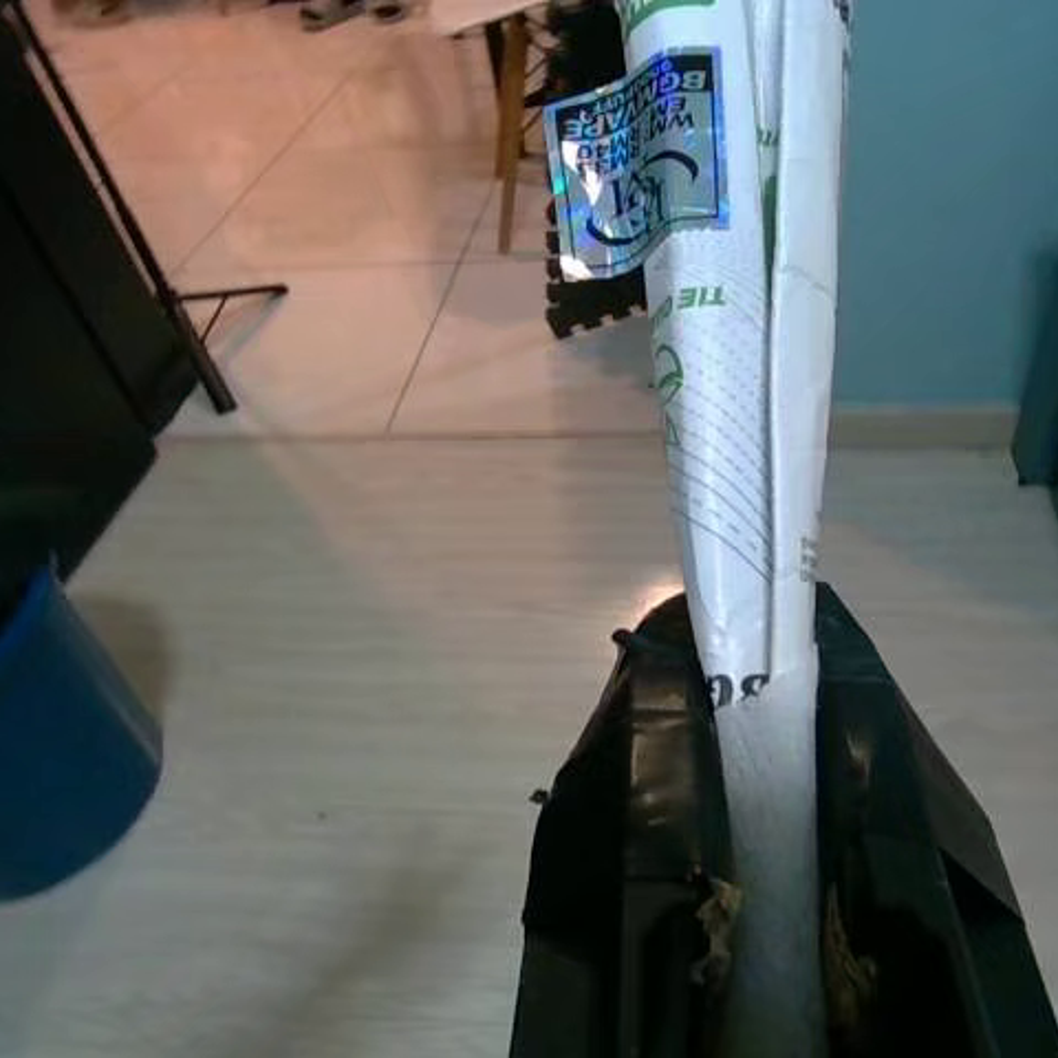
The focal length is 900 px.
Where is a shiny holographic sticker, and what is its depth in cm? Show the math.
Pixel: (635, 144)
Opposite edges: (630, 76), (651, 249)
Size in pixels = sqrt((651 - 630)**2 + (249 - 76)**2) = 174 px
True size ~ 2.0 cm
Depth = focal length * true size / size in pixels = 900 * 2.0 / 174 = 10.3 cm
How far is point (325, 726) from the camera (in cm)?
95.8
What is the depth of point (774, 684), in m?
0.076
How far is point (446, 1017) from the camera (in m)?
0.771
